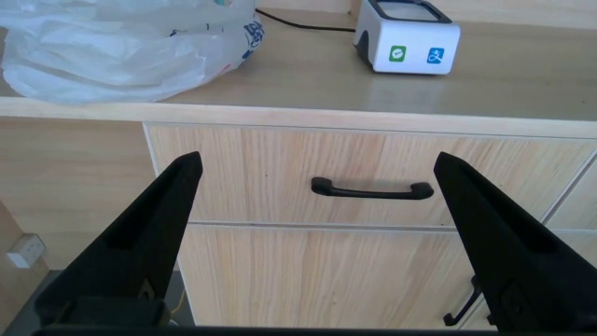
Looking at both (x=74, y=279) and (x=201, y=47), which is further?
(x=201, y=47)

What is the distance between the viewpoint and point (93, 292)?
0.216ft

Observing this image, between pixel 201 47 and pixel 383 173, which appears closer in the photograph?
pixel 201 47

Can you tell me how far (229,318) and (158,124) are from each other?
1.141 feet

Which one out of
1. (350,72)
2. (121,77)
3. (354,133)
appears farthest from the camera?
(350,72)

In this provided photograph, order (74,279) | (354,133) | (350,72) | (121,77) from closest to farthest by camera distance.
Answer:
(74,279)
(121,77)
(354,133)
(350,72)

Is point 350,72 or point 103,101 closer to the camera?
point 103,101

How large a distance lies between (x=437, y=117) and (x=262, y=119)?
15.8cm

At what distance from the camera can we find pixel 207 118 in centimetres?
26.6

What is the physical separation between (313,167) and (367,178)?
0.059m

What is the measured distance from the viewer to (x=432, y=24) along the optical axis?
1.046ft

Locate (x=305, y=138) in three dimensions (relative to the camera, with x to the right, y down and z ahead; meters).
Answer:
(0.008, -0.033, 0.283)

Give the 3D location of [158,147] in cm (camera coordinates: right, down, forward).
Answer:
(-13.0, -2.4, 28.3)

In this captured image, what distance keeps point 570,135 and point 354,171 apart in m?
0.212

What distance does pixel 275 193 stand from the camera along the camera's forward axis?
0.324 m

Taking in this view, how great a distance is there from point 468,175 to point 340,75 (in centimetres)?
25.0

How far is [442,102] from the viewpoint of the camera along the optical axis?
296 mm

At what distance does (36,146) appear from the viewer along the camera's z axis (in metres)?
0.799

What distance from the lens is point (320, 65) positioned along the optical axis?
0.351 meters

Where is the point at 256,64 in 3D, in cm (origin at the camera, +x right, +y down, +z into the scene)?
(-4.6, -12.3, 34.1)

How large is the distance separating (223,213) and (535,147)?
0.332 m

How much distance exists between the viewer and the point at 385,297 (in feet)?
1.527

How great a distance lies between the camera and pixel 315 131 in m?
0.278
